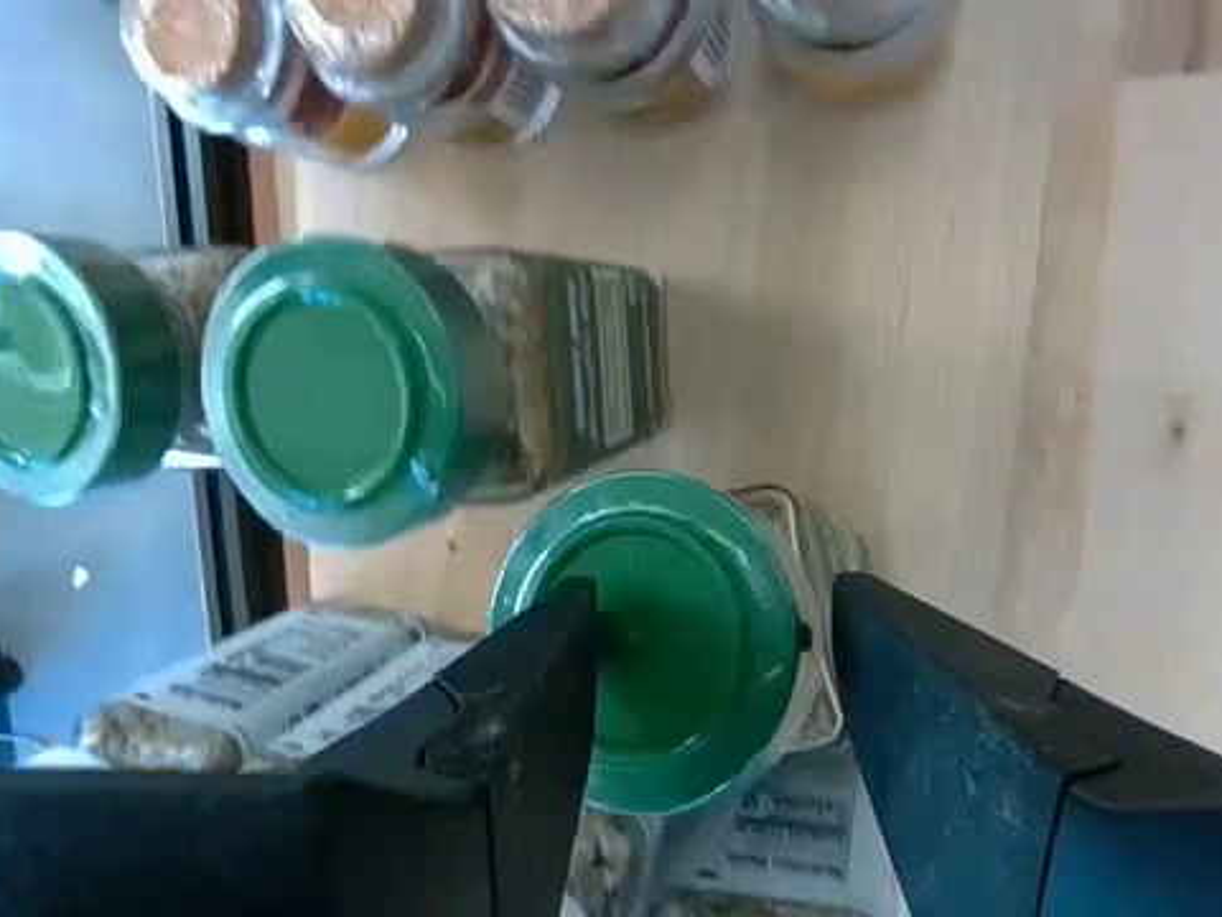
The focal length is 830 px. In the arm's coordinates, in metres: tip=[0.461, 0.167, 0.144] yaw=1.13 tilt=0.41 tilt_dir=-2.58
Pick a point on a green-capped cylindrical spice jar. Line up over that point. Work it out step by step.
Green-capped cylindrical spice jar: pixel (421, 380)
Where the gripper would land: (710, 609)
Error right in the image ≈ -0.039 m
Error up in the image ≈ 0.030 m
Image right, in the arm's axes = (cos(yaw), sin(yaw)) = (cos(1.13), sin(1.13)) = (0.427, 0.904)
Image up, in the arm's axes = (-sin(yaw), cos(yaw)) = (-0.904, 0.427)
Move = error right × image right + error up × image up = -0.039 × (0.427, 0.904) + 0.030 × (-0.904, 0.427) = (-0.044, -0.022) m
New position = tip + move = (0.461, 0.167) + (-0.044, -0.022) = (0.417, 0.145) m
Length of the move = √((-0.044)² + (-0.022)²) = 0.049 m
Lined up already (within 0.02 m)? 0.049 ≥ 0.02, so no
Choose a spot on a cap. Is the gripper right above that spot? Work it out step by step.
Cap: pixel (642, 531)
Where the gripper would land: (710, 609)
Error right in the image ≈ -0.007 m
Error up in the image ≈ 0.012 m
Image right, in the arm's axes = (cos(yaw), sin(yaw)) = (cos(1.13), sin(1.13)) = (0.427, 0.904)
Image up, in the arm's axes = (-sin(yaw), cos(yaw)) = (-0.904, 0.427)
Move = error right × image right + error up × image up = -0.007 × (0.427, 0.904) + 0.012 × (-0.904, 0.427) = (-0.014, -0.001) m
New position = tip + move = (0.461, 0.167) + (-0.014, -0.001) = (0.447, 0.166) m
Length of the move = √((-0.014)² + (-0.001)²) = 0.014 m
Lined up (within 0.02 m)? 0.014 < 0.02, so yes
